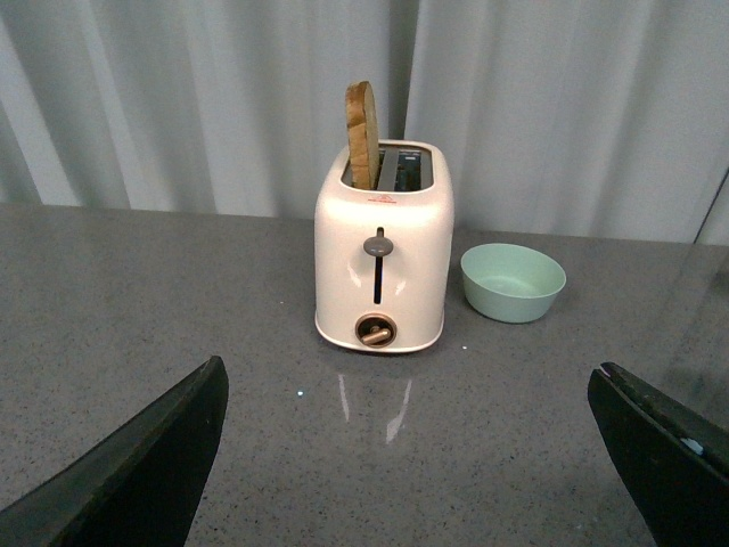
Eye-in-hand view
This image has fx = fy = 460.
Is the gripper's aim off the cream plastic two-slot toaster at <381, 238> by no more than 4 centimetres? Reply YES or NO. NO
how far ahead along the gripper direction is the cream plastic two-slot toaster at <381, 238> 258 millimetres
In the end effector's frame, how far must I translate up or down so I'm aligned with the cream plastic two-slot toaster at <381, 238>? down: 86 millimetres
